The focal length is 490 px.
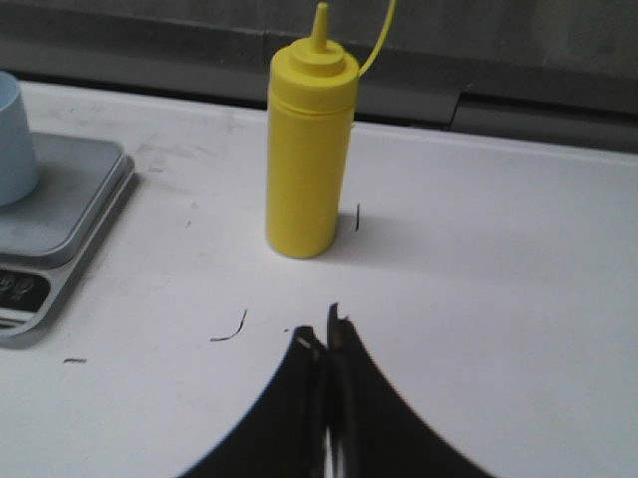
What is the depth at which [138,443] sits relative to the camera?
1.017 ft

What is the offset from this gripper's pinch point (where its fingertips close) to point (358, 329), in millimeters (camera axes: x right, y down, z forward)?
(30, 48, 269)

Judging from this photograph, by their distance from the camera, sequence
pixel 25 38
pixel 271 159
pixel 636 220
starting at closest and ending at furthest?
pixel 271 159
pixel 636 220
pixel 25 38

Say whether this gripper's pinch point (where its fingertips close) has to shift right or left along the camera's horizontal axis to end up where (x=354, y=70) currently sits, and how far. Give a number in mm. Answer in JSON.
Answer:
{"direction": "right", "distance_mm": 23}

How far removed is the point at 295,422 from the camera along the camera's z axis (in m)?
0.074

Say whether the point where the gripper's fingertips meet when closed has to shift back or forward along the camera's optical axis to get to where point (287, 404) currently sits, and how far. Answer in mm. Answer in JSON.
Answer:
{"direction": "back", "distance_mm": 38}

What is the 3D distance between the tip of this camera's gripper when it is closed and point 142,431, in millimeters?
249

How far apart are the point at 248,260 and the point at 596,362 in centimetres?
28.7

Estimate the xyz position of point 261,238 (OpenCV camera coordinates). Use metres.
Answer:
(-0.049, 0.010, 0.447)

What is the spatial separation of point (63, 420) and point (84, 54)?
16.76 inches

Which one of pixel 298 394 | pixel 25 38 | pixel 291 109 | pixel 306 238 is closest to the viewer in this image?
pixel 298 394

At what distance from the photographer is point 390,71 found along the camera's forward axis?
54.5 centimetres

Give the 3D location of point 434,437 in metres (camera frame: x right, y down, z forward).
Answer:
(0.017, 0.030, 0.069)

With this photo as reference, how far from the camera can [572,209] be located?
514mm

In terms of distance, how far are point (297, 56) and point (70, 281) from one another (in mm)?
242

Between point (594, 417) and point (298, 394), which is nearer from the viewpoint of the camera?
point (298, 394)

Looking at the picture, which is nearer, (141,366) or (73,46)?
(141,366)

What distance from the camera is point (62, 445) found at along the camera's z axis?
0.305m

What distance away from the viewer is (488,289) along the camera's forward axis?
0.426 meters

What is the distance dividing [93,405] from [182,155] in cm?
27.8

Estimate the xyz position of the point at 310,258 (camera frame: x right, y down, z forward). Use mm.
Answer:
(-5, 27, 434)

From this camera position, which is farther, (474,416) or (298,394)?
(474,416)

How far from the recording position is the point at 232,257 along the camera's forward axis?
42.8 cm

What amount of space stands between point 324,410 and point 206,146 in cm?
48.2

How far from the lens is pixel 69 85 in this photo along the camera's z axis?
605 mm

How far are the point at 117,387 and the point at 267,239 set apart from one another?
0.555 feet

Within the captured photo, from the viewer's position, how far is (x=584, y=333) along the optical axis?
0.399m
